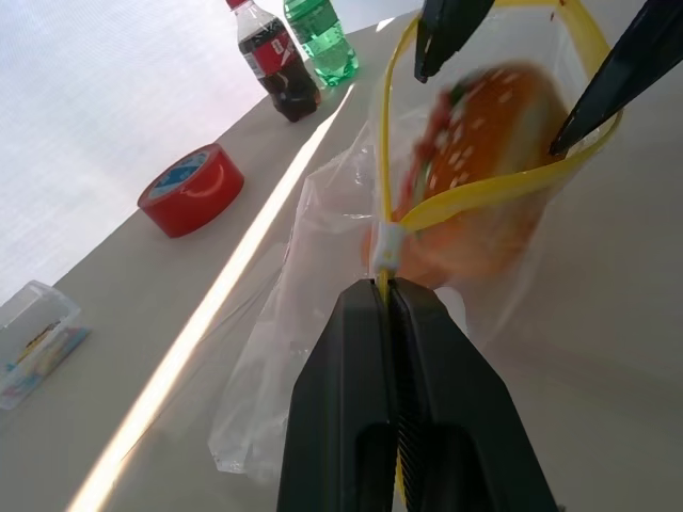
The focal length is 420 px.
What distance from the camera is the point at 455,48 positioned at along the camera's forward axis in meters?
0.152

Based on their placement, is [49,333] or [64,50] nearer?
[49,333]

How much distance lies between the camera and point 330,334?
0.075 m

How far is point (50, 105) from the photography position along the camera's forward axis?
69.3 centimetres

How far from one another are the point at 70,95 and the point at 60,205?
0.620 feet

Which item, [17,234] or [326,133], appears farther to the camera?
[17,234]

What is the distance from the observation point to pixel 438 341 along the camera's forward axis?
71mm

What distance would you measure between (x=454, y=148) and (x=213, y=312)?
239 mm

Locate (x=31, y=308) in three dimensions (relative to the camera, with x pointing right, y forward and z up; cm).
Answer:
(-31.6, 42.7, -5.1)

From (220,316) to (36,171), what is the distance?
23.66 inches

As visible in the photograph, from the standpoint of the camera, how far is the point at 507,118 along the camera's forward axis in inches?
5.78

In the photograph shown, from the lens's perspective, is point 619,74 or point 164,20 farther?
point 164,20

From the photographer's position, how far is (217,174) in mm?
484

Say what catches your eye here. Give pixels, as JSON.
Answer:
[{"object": "clear plastic bag", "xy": [321, 321]}]

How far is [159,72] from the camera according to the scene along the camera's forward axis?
2.613 feet

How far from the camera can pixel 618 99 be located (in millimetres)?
118

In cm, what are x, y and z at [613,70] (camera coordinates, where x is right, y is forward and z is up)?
(7.4, 11.5, 5.2)

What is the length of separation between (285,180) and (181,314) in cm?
18.0
